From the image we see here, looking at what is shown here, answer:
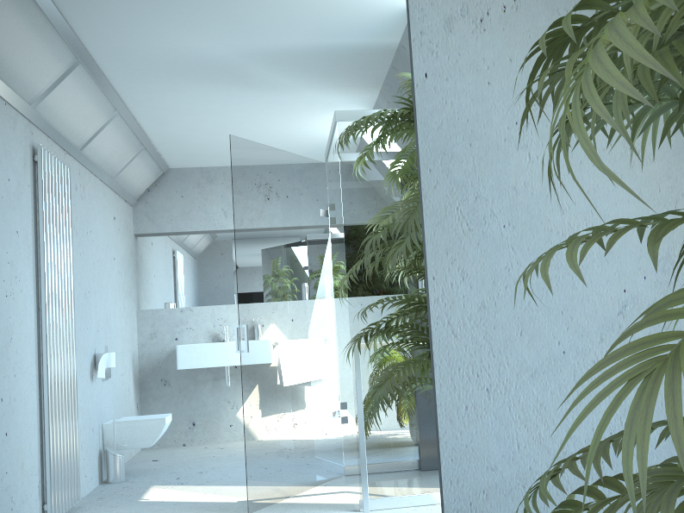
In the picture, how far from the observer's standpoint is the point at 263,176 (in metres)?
1.80

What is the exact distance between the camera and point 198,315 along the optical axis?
1761 millimetres

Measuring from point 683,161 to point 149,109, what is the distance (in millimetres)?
1305

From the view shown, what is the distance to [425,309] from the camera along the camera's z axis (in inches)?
70.9

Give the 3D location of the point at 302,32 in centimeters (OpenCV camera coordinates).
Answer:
(-9, -54, 184)

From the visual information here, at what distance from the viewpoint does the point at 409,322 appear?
180 cm

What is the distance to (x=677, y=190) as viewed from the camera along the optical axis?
186cm

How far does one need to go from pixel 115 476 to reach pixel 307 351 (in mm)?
501

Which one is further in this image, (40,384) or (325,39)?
(325,39)

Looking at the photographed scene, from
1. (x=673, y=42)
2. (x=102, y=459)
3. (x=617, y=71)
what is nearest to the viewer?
(x=617, y=71)

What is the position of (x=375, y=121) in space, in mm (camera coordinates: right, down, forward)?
(80, -323, 1836)

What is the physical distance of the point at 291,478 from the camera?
174cm

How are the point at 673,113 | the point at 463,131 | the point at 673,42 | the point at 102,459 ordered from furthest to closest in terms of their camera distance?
the point at 463,131 > the point at 102,459 > the point at 673,113 > the point at 673,42

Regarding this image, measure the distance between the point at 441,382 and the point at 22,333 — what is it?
0.95m

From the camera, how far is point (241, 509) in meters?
1.73

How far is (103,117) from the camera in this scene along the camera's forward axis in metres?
1.79

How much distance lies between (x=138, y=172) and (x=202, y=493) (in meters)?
0.74

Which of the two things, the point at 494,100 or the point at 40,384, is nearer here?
the point at 40,384

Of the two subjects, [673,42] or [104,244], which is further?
[104,244]

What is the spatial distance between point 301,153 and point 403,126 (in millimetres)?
257

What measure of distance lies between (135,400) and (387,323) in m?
0.59

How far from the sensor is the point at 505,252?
1.81 metres

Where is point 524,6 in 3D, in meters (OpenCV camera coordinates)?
(0.45, -0.62, 1.88)
